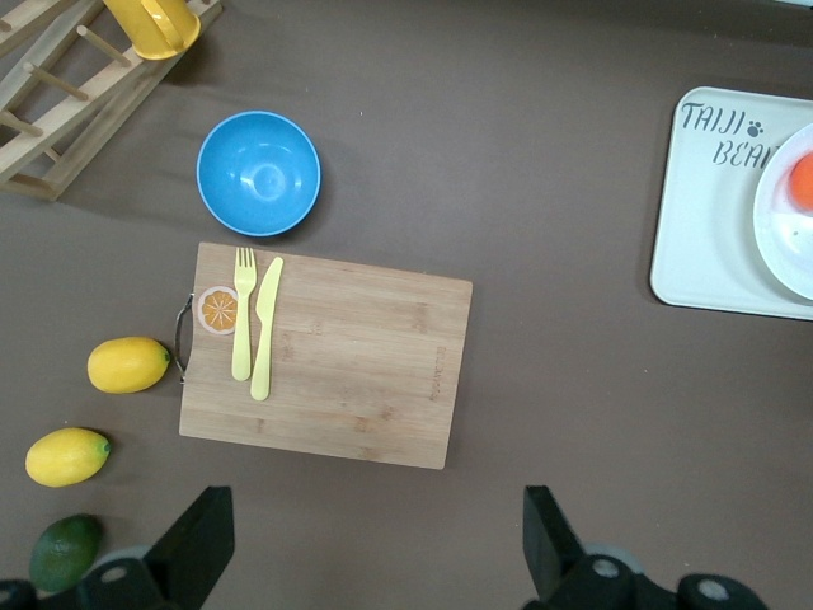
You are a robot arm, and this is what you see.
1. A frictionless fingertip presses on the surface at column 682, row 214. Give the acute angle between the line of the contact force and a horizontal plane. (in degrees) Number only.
89
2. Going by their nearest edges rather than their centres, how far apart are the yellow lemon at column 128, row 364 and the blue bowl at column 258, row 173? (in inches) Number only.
6.3
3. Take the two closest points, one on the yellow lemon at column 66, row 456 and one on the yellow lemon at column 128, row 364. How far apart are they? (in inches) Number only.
2.4
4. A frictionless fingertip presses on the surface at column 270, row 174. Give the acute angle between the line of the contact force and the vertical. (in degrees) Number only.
7
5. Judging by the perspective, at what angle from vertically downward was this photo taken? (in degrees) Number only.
5
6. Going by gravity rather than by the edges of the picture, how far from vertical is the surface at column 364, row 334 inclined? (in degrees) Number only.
90
